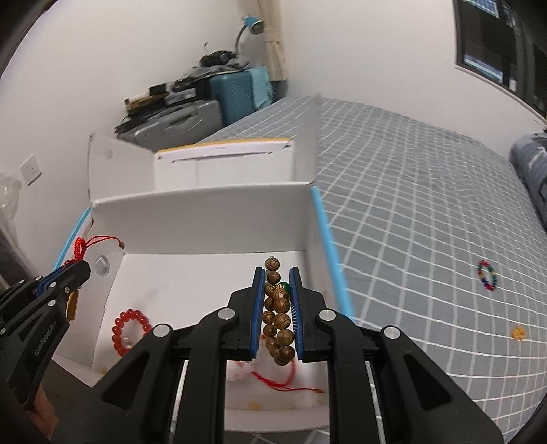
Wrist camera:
Input: Depth estimate for the surface at [369, 88], please. (in m) Just the number.
Output: 0.882
Input: Any idea how far the surface at [430, 96] is from the surface at [202, 113]? (in m) Just the number.
Output: 1.107
Input: How far away does the surface at [202, 113] sit from the point where this was shot? (in m) Just the number.
Output: 0.765
Input: Distance of the surface at [267, 262] from the lens? (in m) Just the number.
Output: 0.127
Input: Say the depth of the surface at [430, 96]. (in m) Just the number.
Output: 0.720
